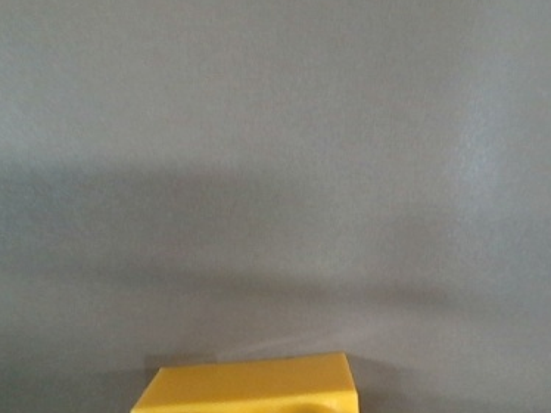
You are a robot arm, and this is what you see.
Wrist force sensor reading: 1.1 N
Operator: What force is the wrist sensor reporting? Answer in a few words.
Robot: 1.1 N
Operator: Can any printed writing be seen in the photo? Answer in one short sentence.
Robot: No writing can be seen in the photo.
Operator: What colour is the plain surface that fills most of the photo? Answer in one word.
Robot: Grey
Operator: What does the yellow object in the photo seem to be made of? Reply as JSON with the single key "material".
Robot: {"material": "plastic"}
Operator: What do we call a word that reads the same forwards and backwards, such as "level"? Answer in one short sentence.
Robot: It is called a palindrome.
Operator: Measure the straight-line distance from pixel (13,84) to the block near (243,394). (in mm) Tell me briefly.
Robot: ~123 millimeters
